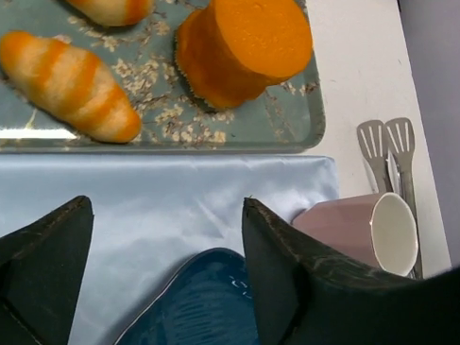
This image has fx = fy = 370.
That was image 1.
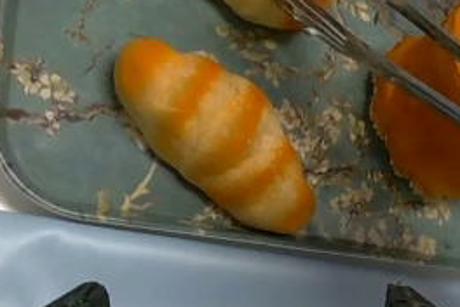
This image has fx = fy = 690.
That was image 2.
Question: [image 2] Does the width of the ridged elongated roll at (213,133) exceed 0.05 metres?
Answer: yes

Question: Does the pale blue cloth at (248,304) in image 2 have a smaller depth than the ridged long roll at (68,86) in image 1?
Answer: no

